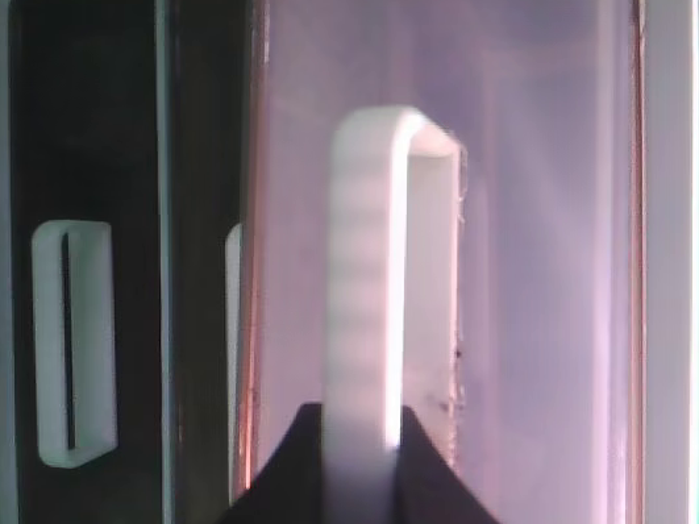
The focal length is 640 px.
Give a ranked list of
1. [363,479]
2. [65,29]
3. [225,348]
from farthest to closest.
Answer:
[65,29] → [225,348] → [363,479]

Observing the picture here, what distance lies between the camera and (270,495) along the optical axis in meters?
0.082

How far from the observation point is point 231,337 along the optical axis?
0.244m

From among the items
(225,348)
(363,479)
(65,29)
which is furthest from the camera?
(65,29)

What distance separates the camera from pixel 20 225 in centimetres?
28.4

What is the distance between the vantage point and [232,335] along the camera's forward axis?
0.244 metres

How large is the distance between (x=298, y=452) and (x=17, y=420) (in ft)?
0.780

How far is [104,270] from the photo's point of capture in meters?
0.266

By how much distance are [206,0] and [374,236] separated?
0.640 feet

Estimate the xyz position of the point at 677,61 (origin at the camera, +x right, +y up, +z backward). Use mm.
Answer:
(104, 64, -204)

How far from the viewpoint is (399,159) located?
3.73 inches

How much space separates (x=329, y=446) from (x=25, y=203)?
9.51 inches

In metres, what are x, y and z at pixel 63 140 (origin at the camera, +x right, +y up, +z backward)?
(-0.122, 0.052, -0.279)

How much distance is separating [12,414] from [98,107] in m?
0.138

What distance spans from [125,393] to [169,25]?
148 millimetres

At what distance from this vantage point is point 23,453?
28.4cm

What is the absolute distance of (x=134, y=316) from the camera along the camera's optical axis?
0.865 ft

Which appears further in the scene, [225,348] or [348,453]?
[225,348]

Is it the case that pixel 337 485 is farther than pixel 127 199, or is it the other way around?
pixel 127 199

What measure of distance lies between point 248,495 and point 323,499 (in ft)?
0.043

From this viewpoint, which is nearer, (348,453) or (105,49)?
(348,453)

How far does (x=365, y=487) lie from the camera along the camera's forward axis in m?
0.092

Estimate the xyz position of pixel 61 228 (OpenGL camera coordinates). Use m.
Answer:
(-0.108, 0.013, -0.246)
